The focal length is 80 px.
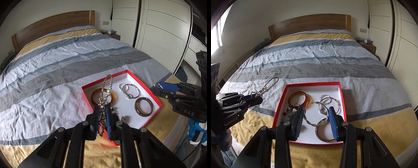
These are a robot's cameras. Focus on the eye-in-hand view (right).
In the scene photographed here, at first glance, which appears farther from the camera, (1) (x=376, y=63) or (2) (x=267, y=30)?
(2) (x=267, y=30)

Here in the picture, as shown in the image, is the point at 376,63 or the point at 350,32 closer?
the point at 376,63

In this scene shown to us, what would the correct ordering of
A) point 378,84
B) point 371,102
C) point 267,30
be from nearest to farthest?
1. point 371,102
2. point 378,84
3. point 267,30

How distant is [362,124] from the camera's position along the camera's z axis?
0.638 feet

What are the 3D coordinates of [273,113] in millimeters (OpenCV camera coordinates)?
(-160, 94, 257)

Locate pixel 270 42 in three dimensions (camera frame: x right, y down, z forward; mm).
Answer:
(-1123, -1117, 1498)

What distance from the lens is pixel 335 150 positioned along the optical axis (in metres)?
0.152

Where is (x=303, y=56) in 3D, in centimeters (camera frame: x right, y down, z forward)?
(-9.7, -24.3, 57.9)

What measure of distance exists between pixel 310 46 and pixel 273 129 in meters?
0.854

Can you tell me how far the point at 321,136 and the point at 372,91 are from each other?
26.5 cm

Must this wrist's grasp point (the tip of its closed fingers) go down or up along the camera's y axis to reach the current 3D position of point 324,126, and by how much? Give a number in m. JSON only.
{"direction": "down", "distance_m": 0.076}

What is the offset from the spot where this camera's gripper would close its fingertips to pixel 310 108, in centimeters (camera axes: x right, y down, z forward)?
(-1.9, 3.2, 13.3)

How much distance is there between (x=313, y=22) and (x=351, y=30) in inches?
34.08

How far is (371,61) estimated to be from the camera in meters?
0.464

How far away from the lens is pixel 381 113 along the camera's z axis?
0.662ft

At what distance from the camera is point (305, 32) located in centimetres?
116.3

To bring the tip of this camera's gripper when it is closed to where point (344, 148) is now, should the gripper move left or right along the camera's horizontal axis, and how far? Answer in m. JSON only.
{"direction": "right", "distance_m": 0.020}

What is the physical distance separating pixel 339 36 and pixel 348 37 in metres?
0.154

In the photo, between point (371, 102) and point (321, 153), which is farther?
point (371, 102)

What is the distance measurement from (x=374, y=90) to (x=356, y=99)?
113 millimetres

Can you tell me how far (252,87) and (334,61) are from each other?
21.01 inches

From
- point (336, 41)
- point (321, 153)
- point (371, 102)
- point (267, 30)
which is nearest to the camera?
point (321, 153)

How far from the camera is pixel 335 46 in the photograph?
28.73 inches

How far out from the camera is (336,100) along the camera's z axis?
26.4cm

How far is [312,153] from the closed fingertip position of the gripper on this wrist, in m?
0.135

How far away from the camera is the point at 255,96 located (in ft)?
0.479

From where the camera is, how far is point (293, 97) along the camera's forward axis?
30.2 centimetres
